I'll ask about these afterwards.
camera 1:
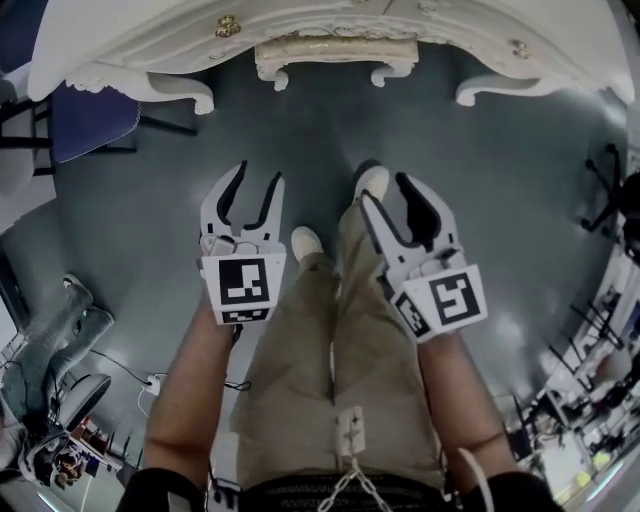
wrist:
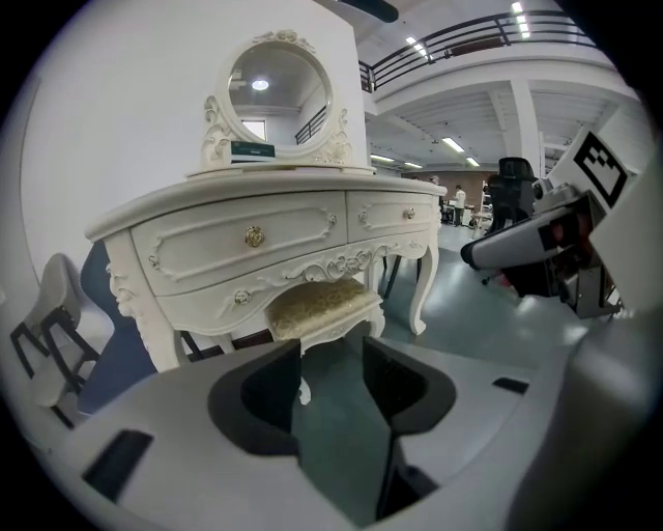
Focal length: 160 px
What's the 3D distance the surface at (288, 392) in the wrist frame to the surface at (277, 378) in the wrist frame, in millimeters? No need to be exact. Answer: 17 millimeters
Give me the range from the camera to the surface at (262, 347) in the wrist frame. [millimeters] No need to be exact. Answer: 74 millimeters
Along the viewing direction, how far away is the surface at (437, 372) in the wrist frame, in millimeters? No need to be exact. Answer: 51 millimeters
